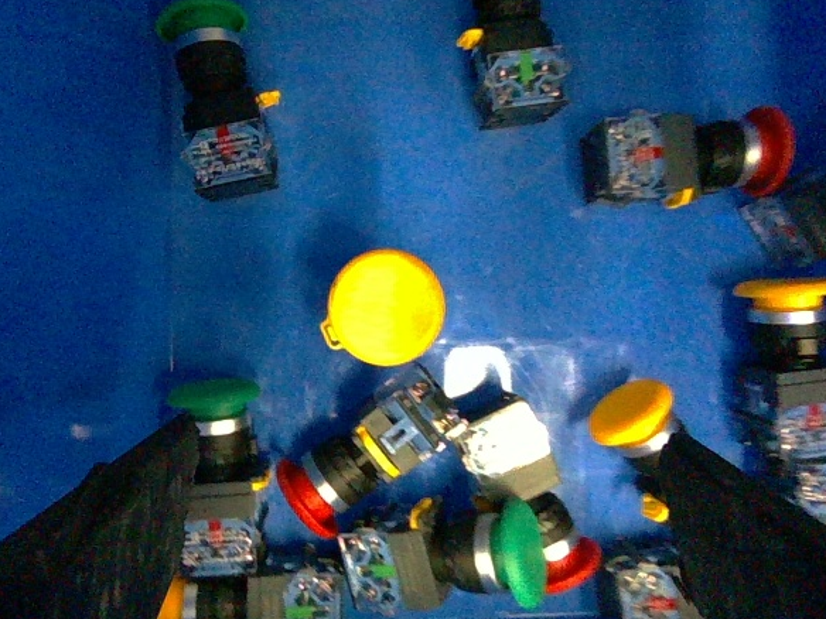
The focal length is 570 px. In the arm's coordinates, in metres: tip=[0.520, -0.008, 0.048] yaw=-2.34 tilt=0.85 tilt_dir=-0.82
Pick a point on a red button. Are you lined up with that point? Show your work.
Red button: pixel (348, 471)
Going straight down, the gripper lands at: (375, 471)
Offset right in the image ≈ -0.010 m
Offset up in the image ≈ 0.000 m
Image right, in the arm's axes = (cos(yaw), sin(yaw)) = (cos(-2.34), sin(-2.34)) = (-0.696, -0.718)
Image up, in the arm's axes = (-sin(yaw), cos(yaw)) = (0.718, -0.696)
Move = offset right × image right + offset up × image up = -0.010 × (-0.696, -0.718) + 0.000 × (0.718, -0.696) = (0.007, 0.007) m
Goal = tip + move = (0.520, -0.008) + (0.007, 0.007) = (0.527, -0.001) m
Length of the move = √(0.007² + 0.007²) = 0.010 m
Lined up (within 0.02 m)? 0.010 < 0.02, so yes
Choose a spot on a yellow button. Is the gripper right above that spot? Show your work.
Yellow button: pixel (386, 308)
Going straight down, the gripper lands at: (375, 471)
Offset right in the image ≈ -0.001 m
Offset up in the image ≈ 0.047 m
Image right, in the arm's axes = (cos(yaw), sin(yaw)) = (cos(-2.34), sin(-2.34)) = (-0.696, -0.718)
Image up, in the arm's axes = (-sin(yaw), cos(yaw)) = (0.718, -0.696)
Move = offset right × image right + offset up × image up = -0.001 × (-0.696, -0.718) + 0.047 × (0.718, -0.696) = (0.034, -0.032) m
Goal = tip + move = (0.520, -0.008) + (0.034, -0.032) = (0.554, -0.040) m
Length of the move = √(0.034² + (-0.032)²) = 0.047 m
Lined up (within 0.02 m)? 0.047 ≥ 0.02, so no
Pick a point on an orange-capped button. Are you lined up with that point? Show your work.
Orange-capped button: pixel (631, 414)
Going straight down, the gripper lands at: (375, 471)
Offset right in the image ≈ 0.104 m
Offset up in the image ≈ 0.024 m
Image right, in the arm's axes = (cos(yaw), sin(yaw)) = (cos(-2.34), sin(-2.34)) = (-0.696, -0.718)
Image up, in the arm's axes = (-sin(yaw), cos(yaw)) = (0.718, -0.696)
Move = offset right × image right + offset up × image up = 0.104 × (-0.696, -0.718) + 0.024 × (0.718, -0.696) = (-0.055, -0.091) m
Goal = tip + move = (0.520, -0.008) + (-0.055, -0.091) = (0.465, -0.099) m
Length of the move = √((-0.055)² + (-0.091)²) = 0.106 m
Lined up (within 0.02 m)? 0.106 ≥ 0.02, so no
